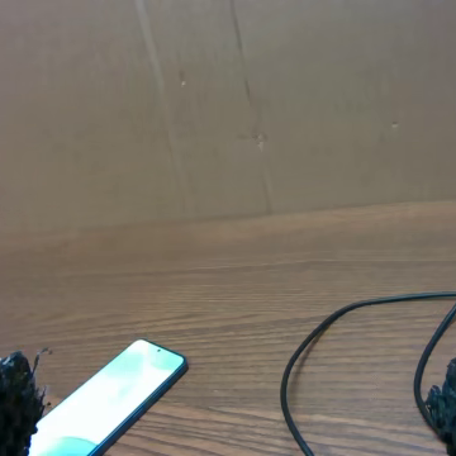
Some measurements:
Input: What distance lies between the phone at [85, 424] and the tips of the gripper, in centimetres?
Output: roughly 29.8 cm
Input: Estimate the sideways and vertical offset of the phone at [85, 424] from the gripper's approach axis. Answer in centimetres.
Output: left by 13.1 cm; down by 21.3 cm
